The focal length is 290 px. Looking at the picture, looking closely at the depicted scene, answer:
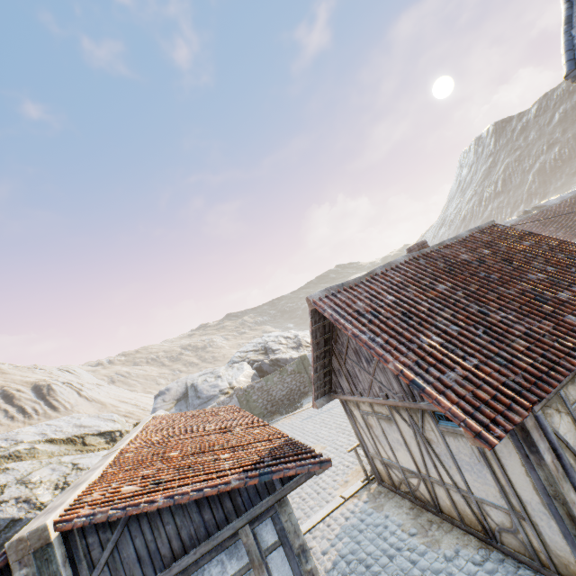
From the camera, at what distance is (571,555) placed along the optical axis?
4.36m

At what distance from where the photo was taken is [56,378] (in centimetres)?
4572

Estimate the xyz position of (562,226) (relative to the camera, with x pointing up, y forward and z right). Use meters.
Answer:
(5.04, 23.53, 22.46)

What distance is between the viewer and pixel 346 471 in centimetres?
1066

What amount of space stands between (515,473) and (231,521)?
468cm

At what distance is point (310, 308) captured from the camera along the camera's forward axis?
7.07 metres

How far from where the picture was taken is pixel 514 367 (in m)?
4.89

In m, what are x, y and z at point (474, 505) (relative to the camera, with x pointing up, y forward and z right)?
(-4.32, 5.73, 3.71)

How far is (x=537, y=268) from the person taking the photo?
24.2 feet

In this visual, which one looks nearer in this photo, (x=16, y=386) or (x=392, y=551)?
(x=392, y=551)

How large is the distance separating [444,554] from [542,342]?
4.80 m

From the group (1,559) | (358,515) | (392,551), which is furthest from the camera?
(358,515)

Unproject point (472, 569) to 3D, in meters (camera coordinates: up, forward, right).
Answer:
(-5.34, 5.46, 3.49)

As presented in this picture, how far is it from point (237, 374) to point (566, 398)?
24.8 metres

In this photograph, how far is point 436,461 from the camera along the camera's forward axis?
249 inches

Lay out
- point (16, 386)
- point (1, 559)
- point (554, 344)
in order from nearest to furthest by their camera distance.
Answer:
point (1, 559) < point (554, 344) < point (16, 386)

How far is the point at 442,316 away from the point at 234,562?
5.75 metres

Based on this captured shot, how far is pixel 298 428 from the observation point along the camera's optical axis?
17.5 meters

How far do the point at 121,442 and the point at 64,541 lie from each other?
5.64 metres

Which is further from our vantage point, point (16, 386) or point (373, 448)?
point (16, 386)

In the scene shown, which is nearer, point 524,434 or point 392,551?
point 524,434

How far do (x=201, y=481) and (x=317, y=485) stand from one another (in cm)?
746

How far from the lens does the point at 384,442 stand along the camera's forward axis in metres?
7.99
